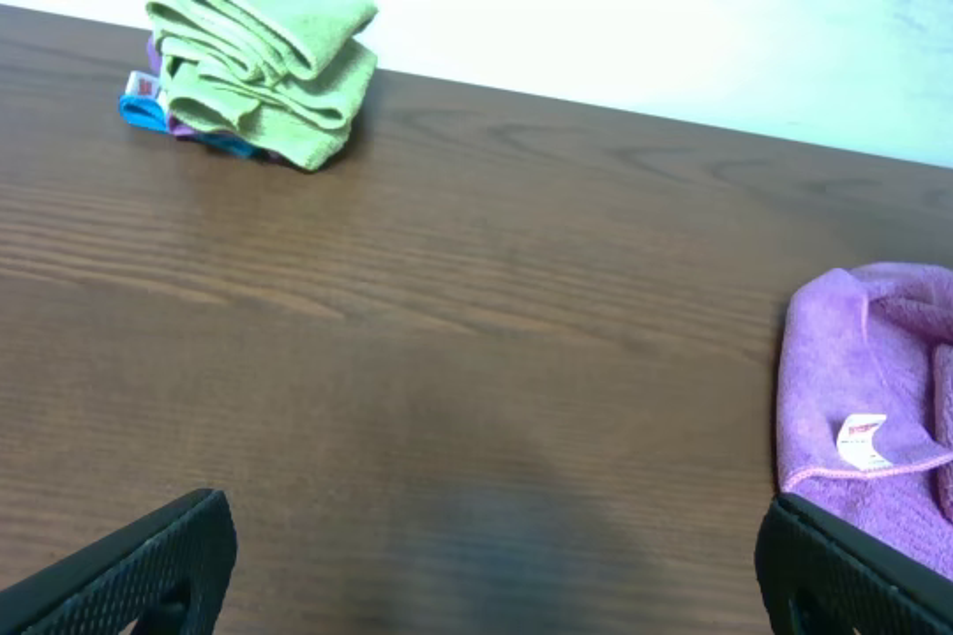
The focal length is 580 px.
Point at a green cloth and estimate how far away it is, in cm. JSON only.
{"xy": [269, 67], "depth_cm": 36.3}
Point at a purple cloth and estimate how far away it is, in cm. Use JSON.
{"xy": [897, 353], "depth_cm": 36.7}
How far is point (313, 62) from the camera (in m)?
0.367
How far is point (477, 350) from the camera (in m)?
0.317
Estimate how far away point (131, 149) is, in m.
0.395
